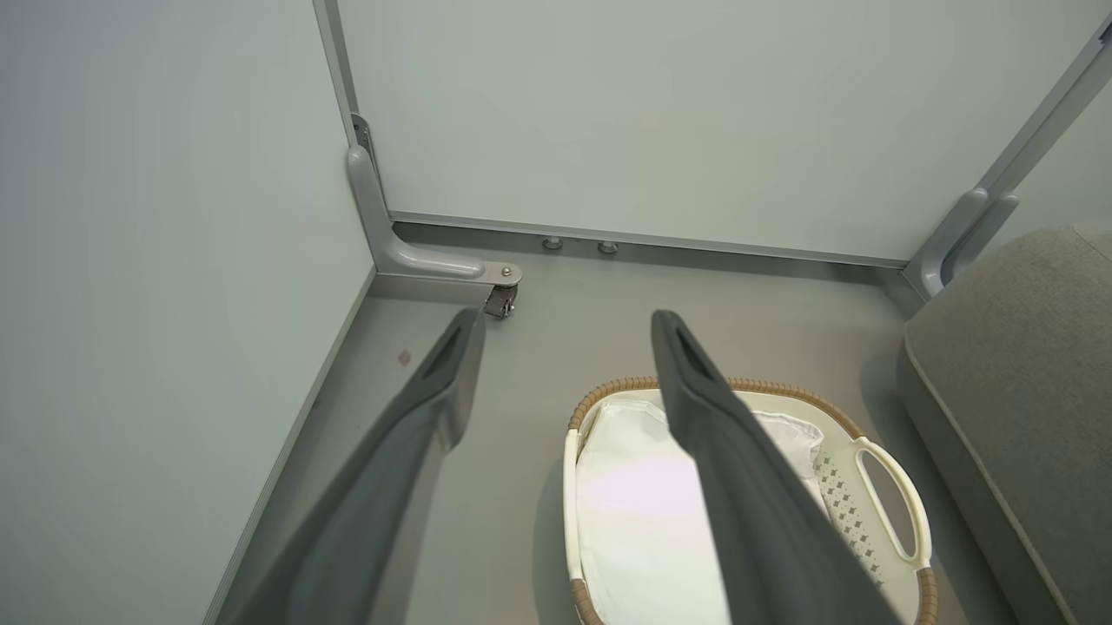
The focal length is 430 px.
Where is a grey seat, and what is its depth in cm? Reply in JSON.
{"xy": [1005, 357], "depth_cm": 42.5}
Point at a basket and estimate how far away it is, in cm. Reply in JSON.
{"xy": [897, 569], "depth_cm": 34.5}
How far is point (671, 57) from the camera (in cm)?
53.2
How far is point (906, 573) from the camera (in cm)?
33.5
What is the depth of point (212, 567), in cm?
31.6
